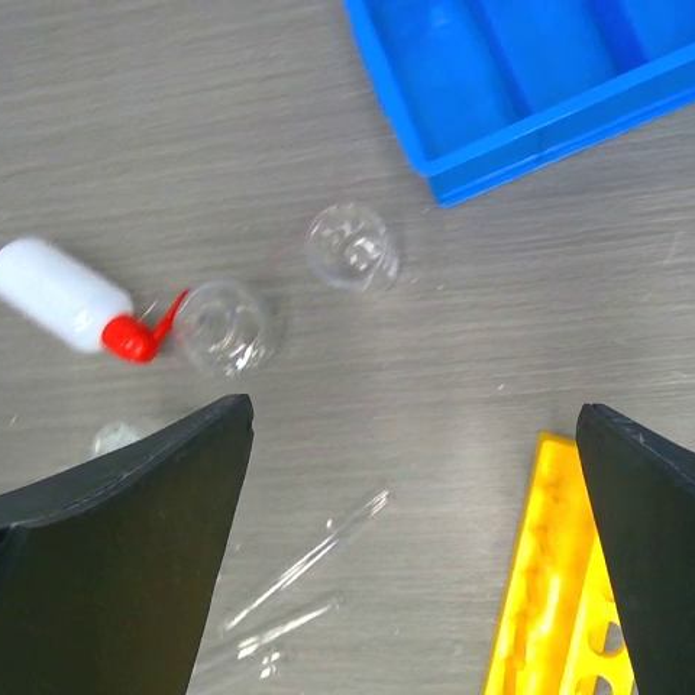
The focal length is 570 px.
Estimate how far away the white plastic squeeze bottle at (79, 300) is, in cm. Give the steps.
Physical size ≈ 6.1 cm
Endpoints: (64, 341), (91, 269)
Apparent size = √((91 - 64)² + (341 - 269)²) = 77 px
Depth = focal length × physical size / apparent size = 570 × 6.1 / 77 = 45.2 cm
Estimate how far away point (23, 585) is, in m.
0.066
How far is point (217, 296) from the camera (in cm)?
42.2
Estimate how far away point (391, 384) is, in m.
0.449
